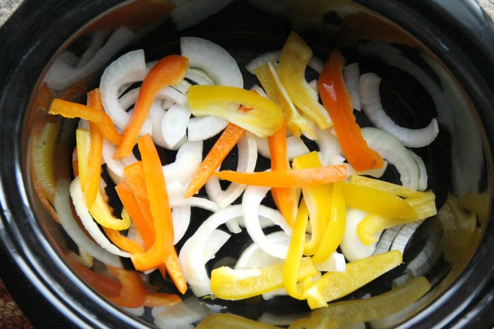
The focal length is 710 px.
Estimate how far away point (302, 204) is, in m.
0.453
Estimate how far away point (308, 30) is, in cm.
46.5
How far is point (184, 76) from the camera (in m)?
0.456
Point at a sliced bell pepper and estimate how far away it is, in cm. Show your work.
Location: (156, 208)
Edges: (148, 134), (157, 265)
Apparent size = √((157 - 148)² + (265 - 134)²) = 131 px
Actual size ≈ 8.0 cm
Depth = focal length · actual size / apparent size = 710 · 8.0 / 131 = 43.4 cm
